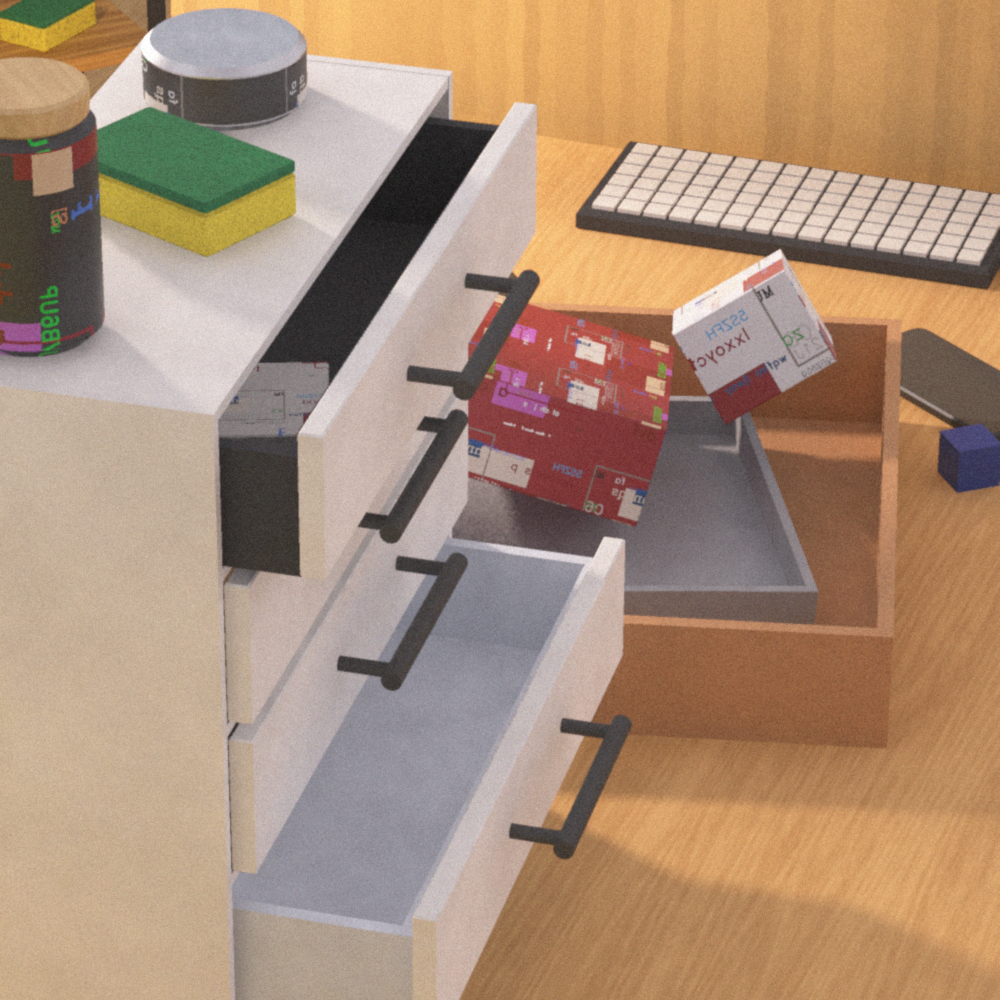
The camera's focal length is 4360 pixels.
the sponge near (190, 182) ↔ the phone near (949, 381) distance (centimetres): 91
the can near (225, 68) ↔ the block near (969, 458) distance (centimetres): 74
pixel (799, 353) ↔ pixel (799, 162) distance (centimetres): 58
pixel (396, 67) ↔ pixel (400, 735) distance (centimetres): 36
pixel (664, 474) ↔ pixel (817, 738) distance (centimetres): 30
